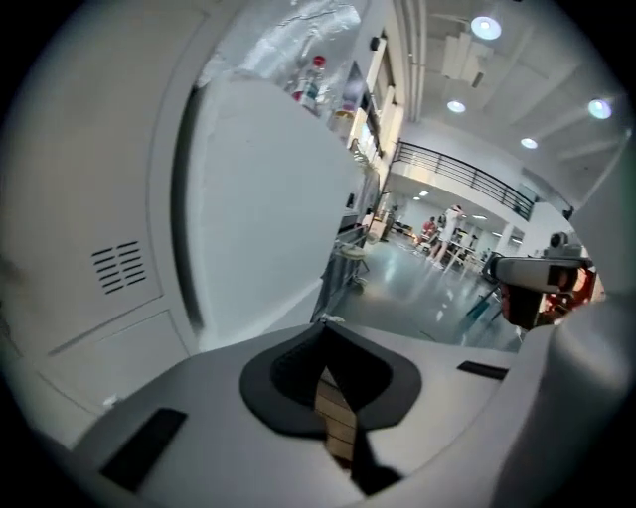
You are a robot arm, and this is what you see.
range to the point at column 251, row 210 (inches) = 9.0
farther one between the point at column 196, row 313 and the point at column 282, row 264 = point at column 282, row 264
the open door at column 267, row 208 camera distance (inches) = 10.0
